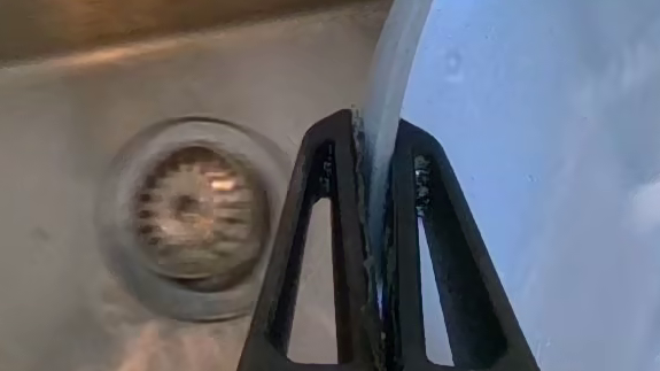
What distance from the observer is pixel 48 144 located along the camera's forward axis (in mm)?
390

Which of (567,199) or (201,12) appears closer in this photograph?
(567,199)

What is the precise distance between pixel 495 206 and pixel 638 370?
0.242ft

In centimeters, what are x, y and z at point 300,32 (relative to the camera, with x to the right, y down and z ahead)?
(-1.9, -9.4, 45.8)

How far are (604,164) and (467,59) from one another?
0.06 meters

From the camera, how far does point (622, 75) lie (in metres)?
0.20

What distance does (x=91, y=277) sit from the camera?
39.0cm

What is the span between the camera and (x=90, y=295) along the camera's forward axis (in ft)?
1.27

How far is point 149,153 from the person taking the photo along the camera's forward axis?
1.354 feet

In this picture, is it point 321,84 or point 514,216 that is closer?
point 514,216

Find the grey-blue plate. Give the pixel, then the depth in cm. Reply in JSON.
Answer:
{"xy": [621, 128], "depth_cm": 20.0}

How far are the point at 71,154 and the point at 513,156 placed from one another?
284mm

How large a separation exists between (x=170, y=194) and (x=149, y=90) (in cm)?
6.0

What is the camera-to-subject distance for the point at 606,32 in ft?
0.62

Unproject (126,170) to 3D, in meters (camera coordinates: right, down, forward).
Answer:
(-0.112, -0.008, 0.406)

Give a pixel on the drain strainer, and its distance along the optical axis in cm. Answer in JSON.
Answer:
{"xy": [196, 215], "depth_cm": 42.1}

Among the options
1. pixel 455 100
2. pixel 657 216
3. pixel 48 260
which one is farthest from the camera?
pixel 48 260

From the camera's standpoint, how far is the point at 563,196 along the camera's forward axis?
190 mm

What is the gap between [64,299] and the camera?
383mm
